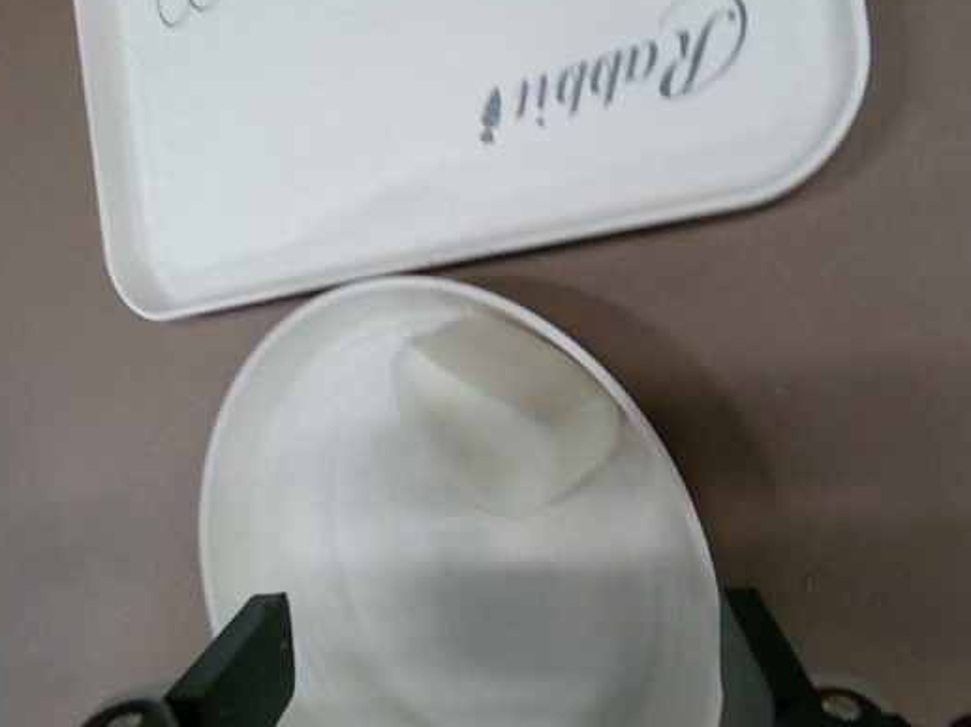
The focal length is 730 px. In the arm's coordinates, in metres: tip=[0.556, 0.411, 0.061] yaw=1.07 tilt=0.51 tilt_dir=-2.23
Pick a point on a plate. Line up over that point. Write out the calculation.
Plate: at (477, 647)
Where the gripper would land: (613, 532)
Offset right in the picture ≈ -0.050 m
Offset up in the picture ≈ -0.047 m
Picture right, in the arm's axes = (cos(yaw), sin(yaw)) = (cos(1.07), sin(1.07)) = (0.480, 0.877)
Picture up, in the arm's axes = (-sin(yaw), cos(yaw)) = (-0.877, 0.480)
Move = offset right * picture right + offset up * picture up = -0.050 * (0.480, 0.877) + (-0.047) * (-0.877, 0.480) = (0.017, -0.066) m
Target = tip + move = (0.556, 0.411) + (0.017, -0.066) = (0.573, 0.345) m
Distance to move = sqrt(0.017^2 + (-0.066)^2) = 0.068 m
Lined up before moving (within 0.02 m)? 0.068 >= 0.02, so no
